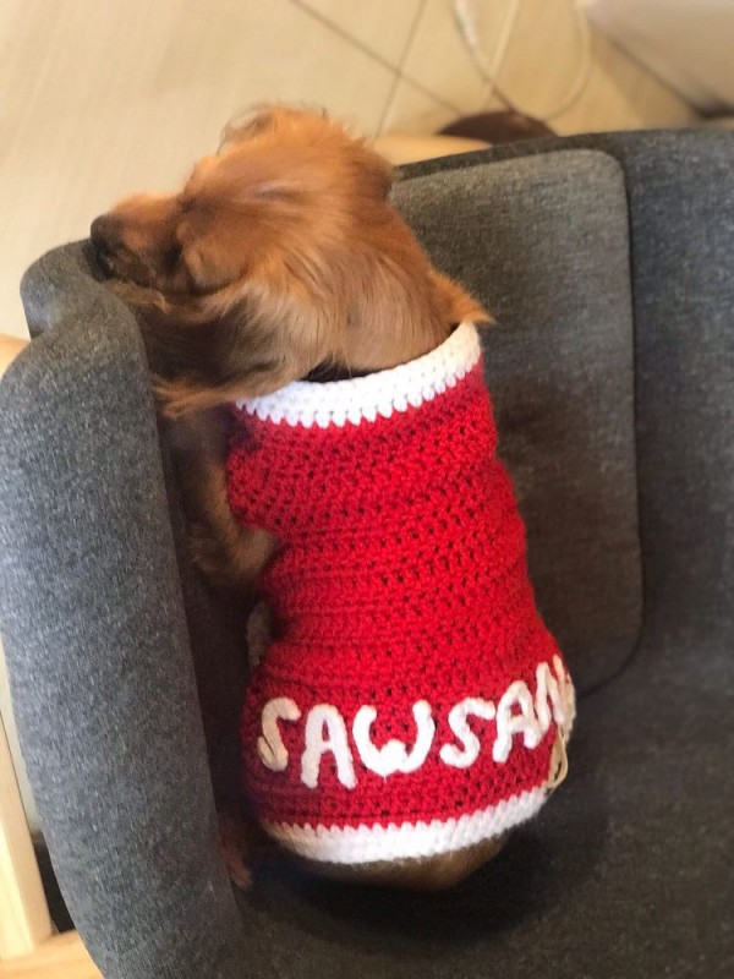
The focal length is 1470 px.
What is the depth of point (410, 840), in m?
0.82
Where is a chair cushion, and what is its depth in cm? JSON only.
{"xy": [557, 375], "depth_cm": 99.5}
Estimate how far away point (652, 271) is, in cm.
101.9
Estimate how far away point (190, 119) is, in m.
1.16
